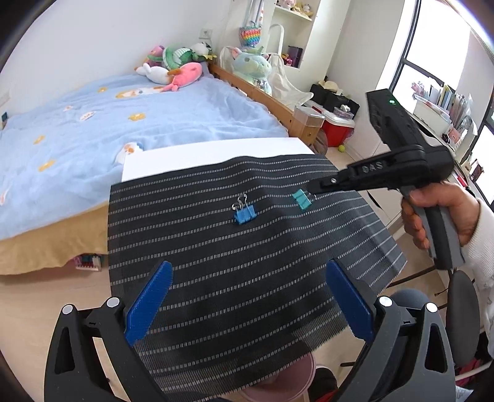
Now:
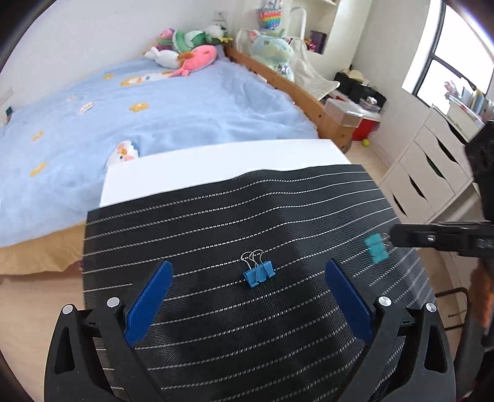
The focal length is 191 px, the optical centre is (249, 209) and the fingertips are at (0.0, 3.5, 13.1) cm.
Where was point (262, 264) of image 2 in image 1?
[247, 207]
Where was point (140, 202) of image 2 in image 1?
[153, 178]
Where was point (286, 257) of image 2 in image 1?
[264, 205]
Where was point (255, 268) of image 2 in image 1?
[242, 210]
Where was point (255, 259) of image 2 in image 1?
[242, 201]
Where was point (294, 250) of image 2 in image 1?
[270, 202]
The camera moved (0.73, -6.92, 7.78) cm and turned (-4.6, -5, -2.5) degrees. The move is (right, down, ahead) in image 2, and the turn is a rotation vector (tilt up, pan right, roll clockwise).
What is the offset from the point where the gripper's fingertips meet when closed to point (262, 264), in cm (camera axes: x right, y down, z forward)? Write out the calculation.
Match in image 1: (247, 207)
Lens distortion: small
With the camera's turn undone = (247, 207) rotated by (4.6, 5, 2.5) degrees = (264, 192)
Disparity in y = 192 − 264 = -72 px
Pixels from centre = 192 − 209 = -17 px
Depth = (focal length × move down − pixels from centre × move ahead) ÷ disparity = (191 × (-6.92) − (-17) × 7.78) ÷ (-72) = (-1321.72 − (-132.26)) ÷ (-72) = -1189.46 ÷ (-72) = 16.5 cm
Right of the camera ≈ 1.2 cm
Down from the camera ≈ 4.9 cm
From the fingertips = (right, down, depth) − fingertips = (1.2, 4.9, 16.5) − (0.0, 3.5, 13.1) = (1.2, 1.4, 3.4) cm
Is that point where the fingertips would close? no
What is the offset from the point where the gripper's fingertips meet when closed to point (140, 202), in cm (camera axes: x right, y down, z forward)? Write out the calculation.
Match in image 1: (153, 178)
Lens distortion: too large to triangulate
Estimated depth ≈ 19.3 cm
Right of the camera ≈ -12.5 cm
Down from the camera ≈ -0.8 cm
From the fingertips = (right, down, depth) − fingertips = (-12.5, -0.8, 19.3) − (0.0, 3.5, 13.1) = (-12.5, -4.3, 6.2) cm
Is that point where the fingertips would close? no
